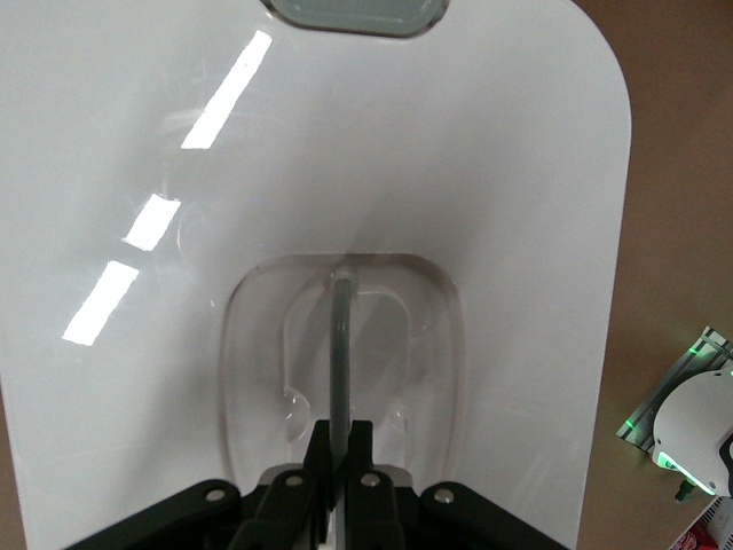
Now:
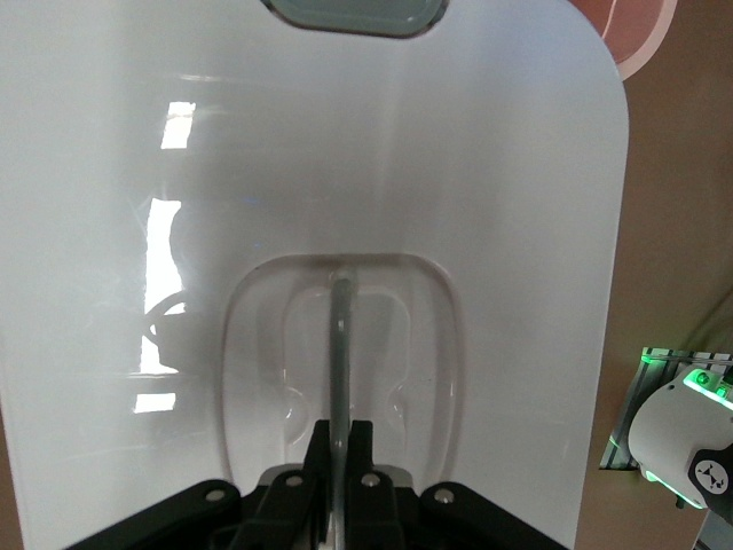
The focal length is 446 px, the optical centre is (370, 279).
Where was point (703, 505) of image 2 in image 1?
[719, 490]
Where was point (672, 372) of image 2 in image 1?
[721, 363]
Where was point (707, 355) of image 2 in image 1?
out of view
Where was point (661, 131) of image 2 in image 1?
out of view
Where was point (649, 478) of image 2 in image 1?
[657, 463]
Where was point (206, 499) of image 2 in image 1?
on the gripper
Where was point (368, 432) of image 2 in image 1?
on the gripper
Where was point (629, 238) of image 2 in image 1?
out of view
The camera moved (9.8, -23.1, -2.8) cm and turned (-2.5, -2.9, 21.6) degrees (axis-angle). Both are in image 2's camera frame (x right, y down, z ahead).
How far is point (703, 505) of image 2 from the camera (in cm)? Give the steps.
In image 1: (719, 490)
Lens distortion: small
Without the rotation = (719, 490) rotated by (2.5, 2.9, -21.6) degrees = (804, 325)
Shift in y = 325 − 505 = -180 px
Pixels from centre = 325 − 279 = 46 px
Depth = (focal length × move down − pixels from centre × move ahead) ÷ shift = (446 × (-23.1) − 46 × (-2.8)) ÷ (-180) = (-10302.6 − (-128.8)) ÷ (-180) = -10173.8 ÷ (-180) = 56.5 cm
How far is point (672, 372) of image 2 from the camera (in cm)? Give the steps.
In image 1: (721, 363)
Lens distortion: small
Without the rotation = (721, 363) rotated by (2.5, 2.9, -21.6) degrees = (761, 202)
Shift in y = 202 − 372 = -170 px
Pixels from centre = 202 − 279 = -77 px
Depth = (focal length × move down − pixels from centre × move ahead) ÷ shift = (446 × (-23.1) − (-77) × (-2.8)) ÷ (-170) = (-10302.6 − 215.6) ÷ (-170) = -10518.2 ÷ (-170) = 61.9 cm
